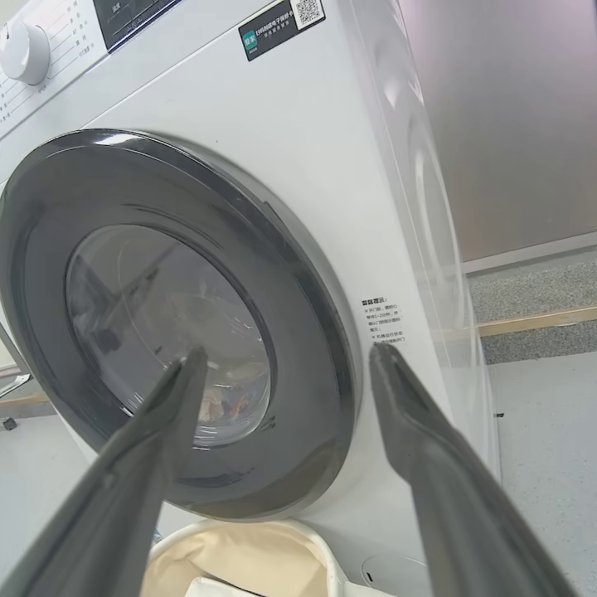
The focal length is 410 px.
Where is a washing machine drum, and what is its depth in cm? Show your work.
Location: (152, 262)
Edge pixels: (67, 134), (285, 515)
Apparent size = √((285 - 67)² + (515 - 134)²) = 439 px
Physical size ≈ 45.2 cm
Depth = focal length · physical size / apparent size = 410 · 45.2 / 439 = 42.2 cm
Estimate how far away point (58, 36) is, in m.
0.390
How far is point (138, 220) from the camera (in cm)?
40.8
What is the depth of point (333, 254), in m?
0.360
